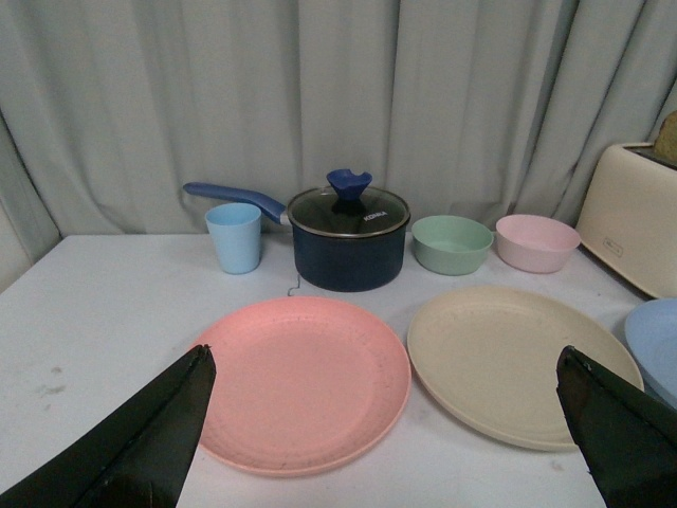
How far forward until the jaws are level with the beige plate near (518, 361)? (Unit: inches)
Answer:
10.2 inches.
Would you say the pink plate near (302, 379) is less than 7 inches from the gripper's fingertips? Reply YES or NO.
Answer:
NO.
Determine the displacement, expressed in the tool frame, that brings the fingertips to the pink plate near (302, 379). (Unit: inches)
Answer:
Left 1.8 inches; down 10.1 inches; forward 9.4 inches.
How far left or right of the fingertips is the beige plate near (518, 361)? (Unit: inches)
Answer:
Right 7.3 inches.
